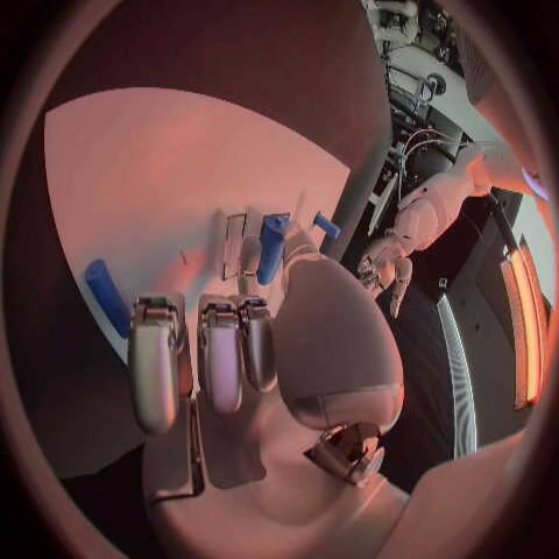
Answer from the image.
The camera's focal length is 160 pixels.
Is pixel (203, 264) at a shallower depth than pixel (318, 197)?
Yes.

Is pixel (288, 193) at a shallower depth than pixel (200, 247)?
No.

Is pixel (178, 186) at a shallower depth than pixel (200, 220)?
Yes.

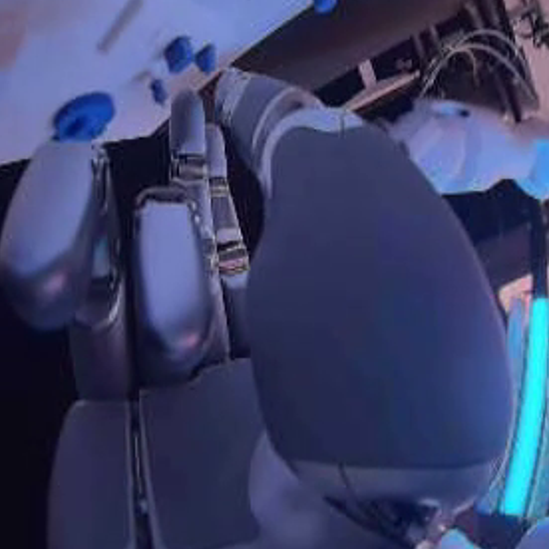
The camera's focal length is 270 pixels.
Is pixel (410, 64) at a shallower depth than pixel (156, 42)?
No.

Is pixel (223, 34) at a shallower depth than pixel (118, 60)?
No.

